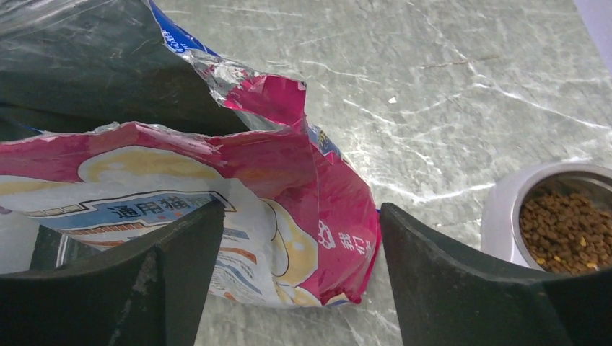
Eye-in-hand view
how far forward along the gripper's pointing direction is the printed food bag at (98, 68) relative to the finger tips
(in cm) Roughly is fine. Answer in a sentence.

For the fingertips to be even with the printed food bag, the arm must advance 2 cm.

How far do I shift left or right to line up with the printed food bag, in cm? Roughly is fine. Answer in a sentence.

The lateral offset of the printed food bag from the gripper fingertips is 7 cm left.

